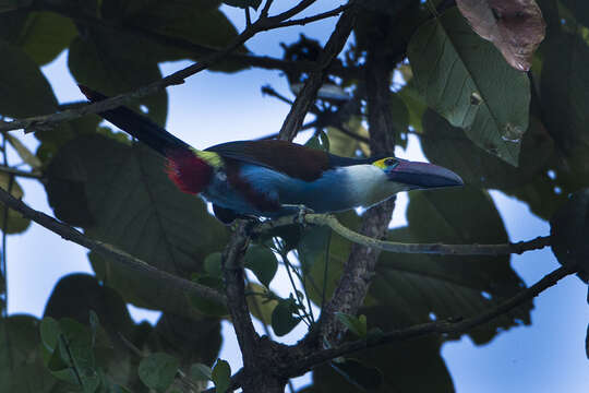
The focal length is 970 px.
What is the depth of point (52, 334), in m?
1.010
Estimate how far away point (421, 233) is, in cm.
143.4
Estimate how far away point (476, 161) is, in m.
1.405
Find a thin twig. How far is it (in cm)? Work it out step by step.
Position in the image: (411, 247)
Edges: (261, 225), (549, 245)
Apparent size = sqrt((549 - 261)^2 + (245 - 225)^2) = 289 px
Actual size: about 28.2 cm
Depth = focal length * actual size / apparent size = 970 * 28.2 / 289 = 94.7 cm
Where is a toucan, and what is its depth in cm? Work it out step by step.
Position in the image: (276, 174)
Edges: (80, 88), (459, 183)
Apparent size = sqrt((459 - 80)^2 + (183 - 88)^2) = 391 px
Actual size: about 44.1 cm
Depth = focal length * actual size / apparent size = 970 * 44.1 / 391 = 109.4 cm
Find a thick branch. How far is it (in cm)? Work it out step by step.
Position in the image: (428, 328)
Edges: (284, 371), (574, 271)
Apparent size = sqrt((574 - 284)^2 + (371 - 271)^2) = 307 px
Actual size: about 32.9 cm
Depth = focal length * actual size / apparent size = 970 * 32.9 / 307 = 104.0 cm
